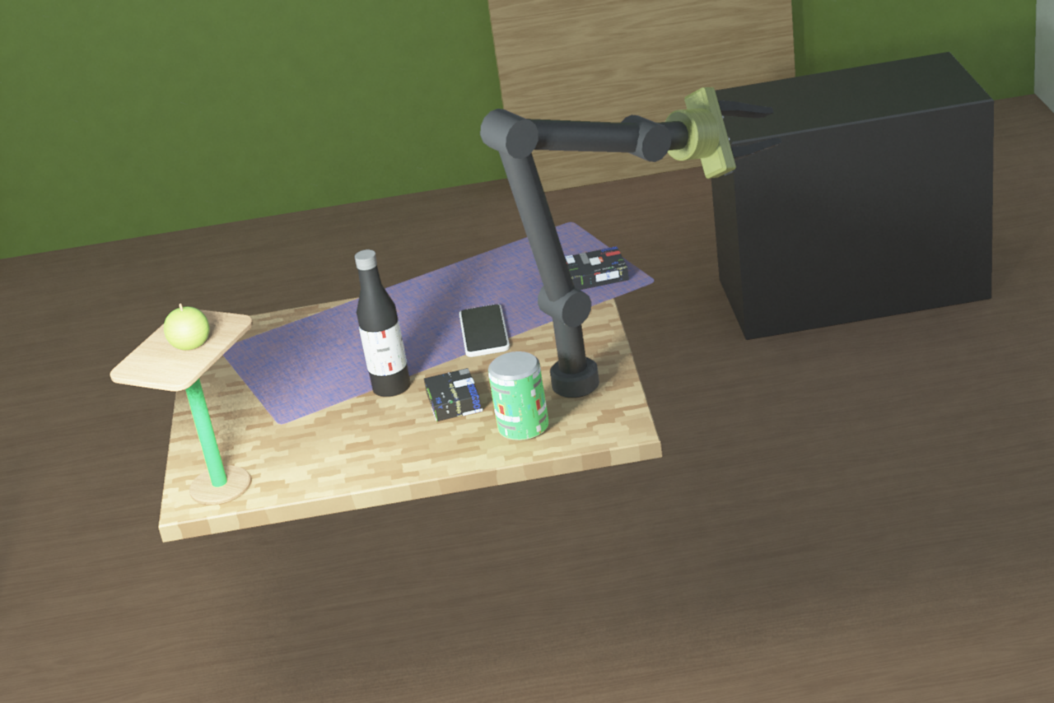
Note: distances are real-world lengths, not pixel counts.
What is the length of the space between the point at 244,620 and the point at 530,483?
2.405 feet

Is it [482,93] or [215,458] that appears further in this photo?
[482,93]

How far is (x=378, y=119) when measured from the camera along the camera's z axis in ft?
17.263

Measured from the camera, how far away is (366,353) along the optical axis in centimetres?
258.3

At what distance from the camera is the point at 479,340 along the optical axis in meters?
2.704

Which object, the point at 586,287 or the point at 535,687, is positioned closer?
the point at 586,287

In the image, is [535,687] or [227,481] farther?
[535,687]

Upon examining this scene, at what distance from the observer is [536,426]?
2.453 metres

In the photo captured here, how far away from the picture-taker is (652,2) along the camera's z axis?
500.2 centimetres

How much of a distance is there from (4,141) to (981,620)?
3279 millimetres

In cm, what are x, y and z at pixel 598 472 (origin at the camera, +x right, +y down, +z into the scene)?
(16.5, 28.0, 397.6)

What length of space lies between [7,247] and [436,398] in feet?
10.552

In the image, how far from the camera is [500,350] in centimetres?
267.8

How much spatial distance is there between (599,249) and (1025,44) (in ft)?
9.709

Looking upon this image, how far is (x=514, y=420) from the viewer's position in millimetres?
2441

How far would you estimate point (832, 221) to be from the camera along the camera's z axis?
423.6cm

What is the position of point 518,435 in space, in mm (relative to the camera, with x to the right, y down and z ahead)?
(-12, 120, 2453)
